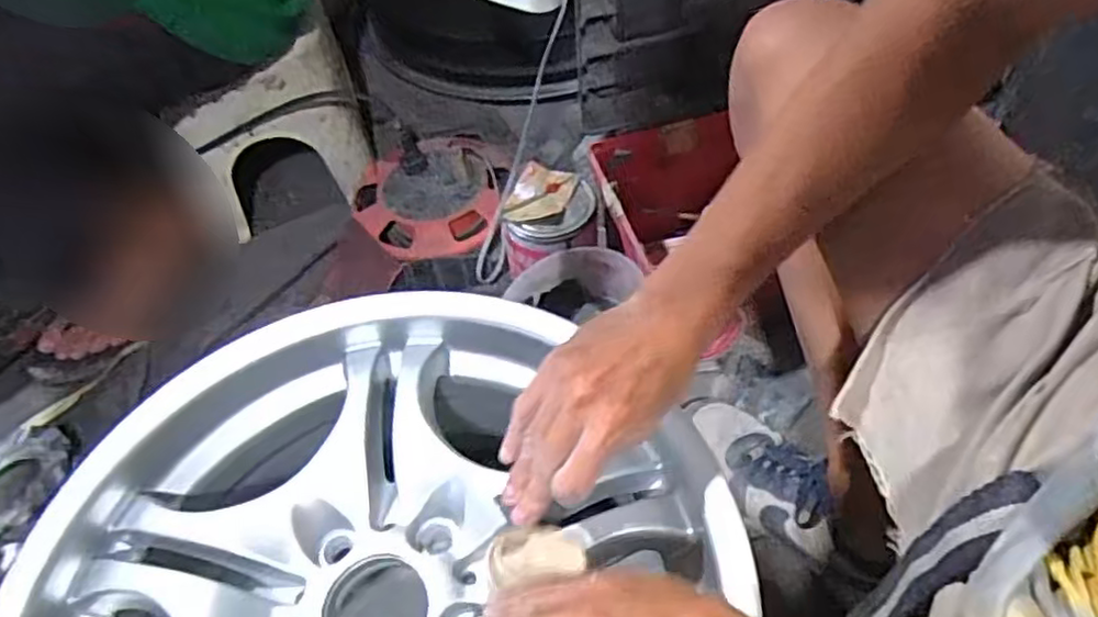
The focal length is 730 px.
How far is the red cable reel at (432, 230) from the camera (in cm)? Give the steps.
Edge pixels: (353, 198), (500, 198)
Real size ≈ 17.4 cm
Size in pixels = 500 − 353 = 147 px
Depth = focal length × real size / size in pixels = 730 × 17.4 / 147 = 86.4 cm
